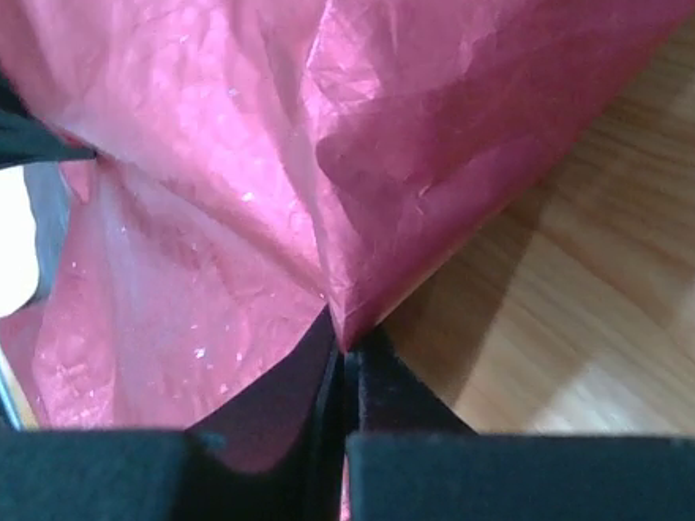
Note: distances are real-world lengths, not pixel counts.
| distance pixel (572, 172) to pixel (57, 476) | 5.2 inches. |
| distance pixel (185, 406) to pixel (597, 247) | 6.7 inches. |
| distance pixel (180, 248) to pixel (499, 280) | 5.6 inches. |
